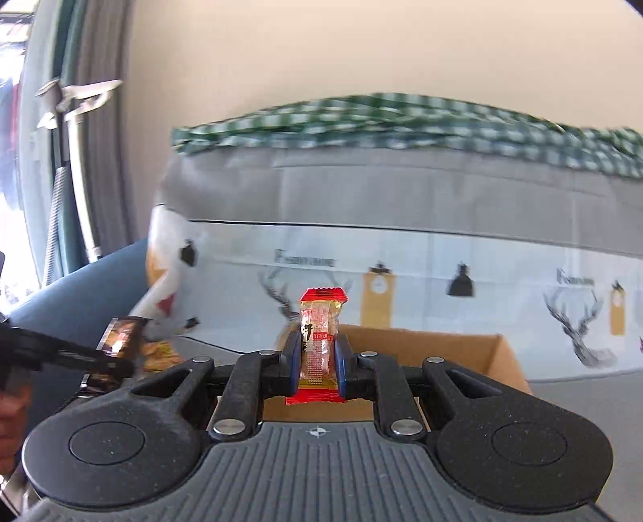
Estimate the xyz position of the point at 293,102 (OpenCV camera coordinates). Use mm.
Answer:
(-68, -456, 725)

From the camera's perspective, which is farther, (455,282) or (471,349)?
(455,282)

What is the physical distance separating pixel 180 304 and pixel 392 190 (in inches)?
19.75

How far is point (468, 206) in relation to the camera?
0.537 metres

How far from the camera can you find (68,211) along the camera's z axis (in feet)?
2.205

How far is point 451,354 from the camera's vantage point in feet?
1.168

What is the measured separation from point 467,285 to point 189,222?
627 millimetres

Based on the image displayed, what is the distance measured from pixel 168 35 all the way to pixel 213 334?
101.0 centimetres

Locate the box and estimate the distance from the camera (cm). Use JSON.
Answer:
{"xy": [462, 345], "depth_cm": 34.8}

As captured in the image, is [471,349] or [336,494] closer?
[336,494]

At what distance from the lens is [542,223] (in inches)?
19.64

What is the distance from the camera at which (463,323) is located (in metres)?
0.542

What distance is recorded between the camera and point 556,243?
493 millimetres

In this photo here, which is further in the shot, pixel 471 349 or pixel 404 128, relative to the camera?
pixel 404 128

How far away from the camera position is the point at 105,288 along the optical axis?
17.31 inches

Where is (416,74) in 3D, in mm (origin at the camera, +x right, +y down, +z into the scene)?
(255, -508, 631)

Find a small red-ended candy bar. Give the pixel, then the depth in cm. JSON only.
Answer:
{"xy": [320, 345], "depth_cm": 13.7}

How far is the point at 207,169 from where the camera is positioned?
63.7 centimetres

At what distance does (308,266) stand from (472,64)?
688mm
